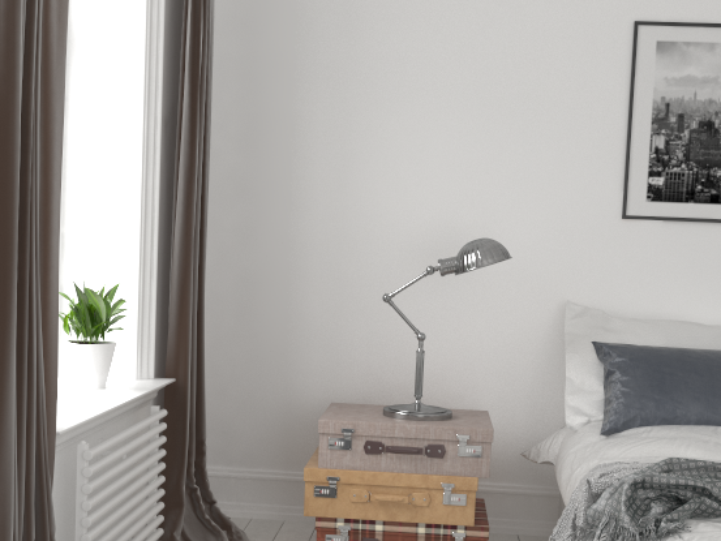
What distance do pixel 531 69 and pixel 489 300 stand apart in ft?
3.20

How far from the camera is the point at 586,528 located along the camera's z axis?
326cm

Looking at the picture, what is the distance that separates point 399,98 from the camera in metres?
4.94

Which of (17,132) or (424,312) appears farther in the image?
(424,312)

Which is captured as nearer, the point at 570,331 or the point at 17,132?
the point at 17,132

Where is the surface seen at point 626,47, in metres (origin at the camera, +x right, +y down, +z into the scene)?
(1.10, -0.92, 4.87)

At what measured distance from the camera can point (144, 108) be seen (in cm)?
418

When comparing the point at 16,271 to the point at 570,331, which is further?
the point at 570,331

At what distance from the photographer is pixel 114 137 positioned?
418cm

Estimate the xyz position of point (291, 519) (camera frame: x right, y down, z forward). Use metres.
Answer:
(-0.30, 1.08, 4.97)

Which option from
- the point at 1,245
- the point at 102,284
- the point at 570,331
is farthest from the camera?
the point at 570,331

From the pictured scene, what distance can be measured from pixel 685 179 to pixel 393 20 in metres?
1.39

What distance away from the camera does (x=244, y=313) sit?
16.4 ft

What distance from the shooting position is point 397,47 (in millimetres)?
4937

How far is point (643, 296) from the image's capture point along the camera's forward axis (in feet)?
16.0

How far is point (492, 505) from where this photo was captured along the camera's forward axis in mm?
4921

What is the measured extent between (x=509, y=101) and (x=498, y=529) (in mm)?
1820

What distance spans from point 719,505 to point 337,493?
5.43ft

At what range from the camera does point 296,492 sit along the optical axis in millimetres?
4978

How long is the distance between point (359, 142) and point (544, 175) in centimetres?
79

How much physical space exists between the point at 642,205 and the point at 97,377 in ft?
7.79

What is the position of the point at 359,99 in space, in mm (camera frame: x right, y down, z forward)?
(-6, -719, 4952)

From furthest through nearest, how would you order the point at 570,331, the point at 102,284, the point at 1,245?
the point at 570,331 > the point at 102,284 > the point at 1,245
